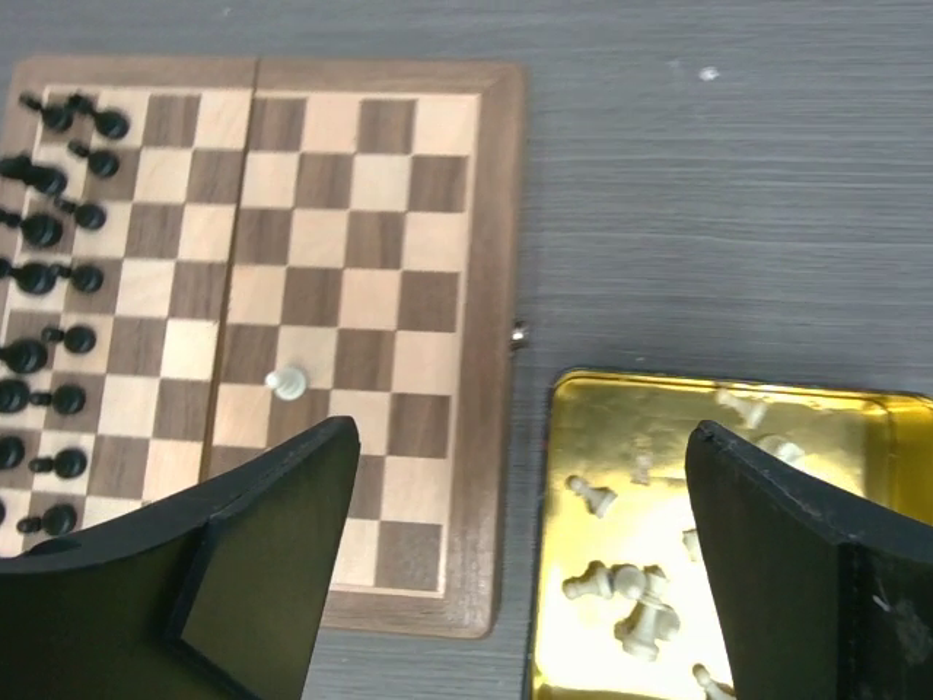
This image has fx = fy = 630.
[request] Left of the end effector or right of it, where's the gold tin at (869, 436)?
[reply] Easy: right.
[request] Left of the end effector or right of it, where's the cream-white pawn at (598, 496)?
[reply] Easy: right.
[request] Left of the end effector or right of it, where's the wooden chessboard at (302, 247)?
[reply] Easy: left.
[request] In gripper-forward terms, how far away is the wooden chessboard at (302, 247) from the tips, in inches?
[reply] About 6.6 in, forward only.
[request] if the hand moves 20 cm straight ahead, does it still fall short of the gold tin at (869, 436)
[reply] No
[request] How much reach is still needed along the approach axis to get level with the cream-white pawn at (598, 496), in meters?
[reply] 0.067 m more.
